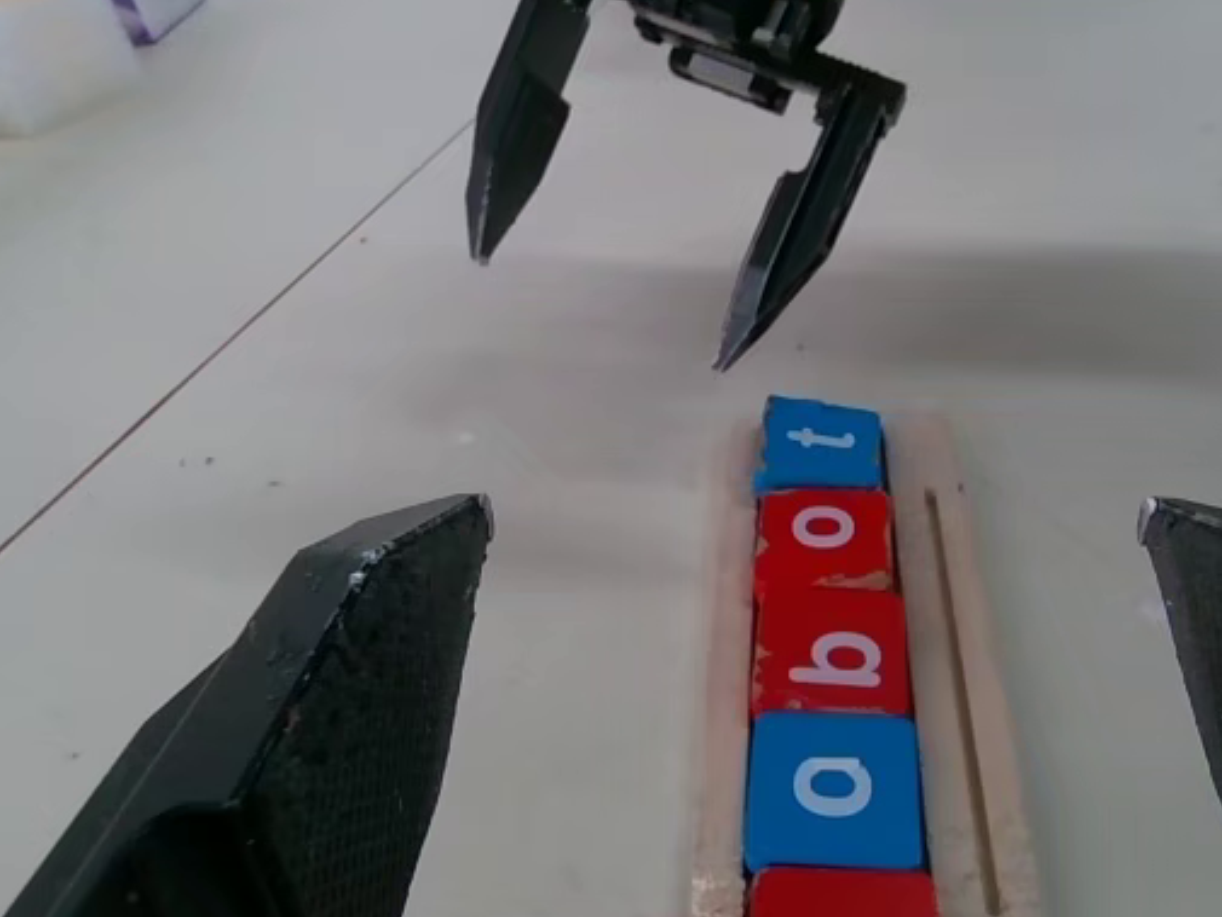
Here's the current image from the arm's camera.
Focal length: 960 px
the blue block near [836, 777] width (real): 3.1 cm
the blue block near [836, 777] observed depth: 17.4 cm
